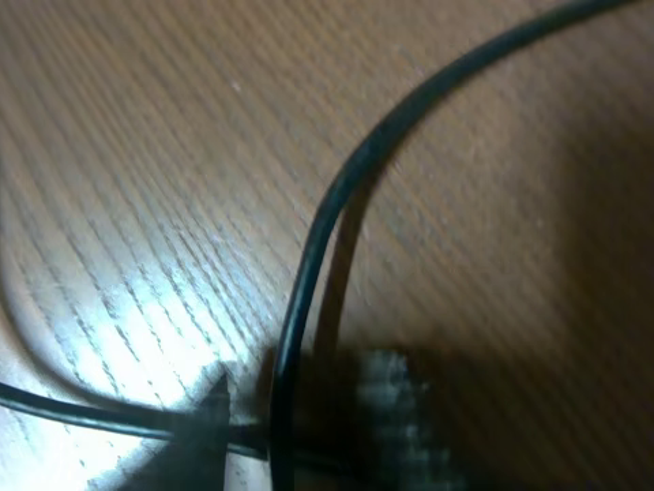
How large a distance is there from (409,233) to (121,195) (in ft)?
0.237

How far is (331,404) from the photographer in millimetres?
101

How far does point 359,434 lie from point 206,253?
57 millimetres

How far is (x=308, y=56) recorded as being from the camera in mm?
109

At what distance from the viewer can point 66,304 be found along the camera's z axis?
4.23 inches

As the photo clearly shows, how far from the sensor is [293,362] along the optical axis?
98 mm

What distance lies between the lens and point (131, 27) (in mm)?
113

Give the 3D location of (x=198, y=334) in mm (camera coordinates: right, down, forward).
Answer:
(-31, 22, 104)

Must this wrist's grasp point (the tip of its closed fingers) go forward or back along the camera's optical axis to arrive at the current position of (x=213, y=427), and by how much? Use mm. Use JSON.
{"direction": "back", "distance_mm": 21}

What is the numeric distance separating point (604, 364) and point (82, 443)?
121 mm

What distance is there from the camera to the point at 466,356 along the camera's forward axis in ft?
0.329

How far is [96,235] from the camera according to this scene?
0.356 ft

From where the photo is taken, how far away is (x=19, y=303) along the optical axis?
10.8cm

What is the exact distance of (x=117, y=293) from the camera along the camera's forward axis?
107 mm

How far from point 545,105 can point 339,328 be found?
6.9 centimetres

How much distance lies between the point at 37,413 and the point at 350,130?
10.4 centimetres

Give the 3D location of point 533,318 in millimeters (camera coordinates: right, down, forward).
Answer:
(45, 16, 100)

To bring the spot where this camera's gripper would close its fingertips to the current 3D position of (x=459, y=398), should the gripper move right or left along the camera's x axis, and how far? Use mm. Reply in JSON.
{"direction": "right", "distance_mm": 37}

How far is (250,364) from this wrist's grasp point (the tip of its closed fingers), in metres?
0.014

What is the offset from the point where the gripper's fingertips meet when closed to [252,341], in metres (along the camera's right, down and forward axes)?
(-0.009, -0.012, 0.009)

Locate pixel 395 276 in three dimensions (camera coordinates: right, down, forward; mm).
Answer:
(15, 7, 103)

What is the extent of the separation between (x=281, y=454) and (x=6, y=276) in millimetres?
84
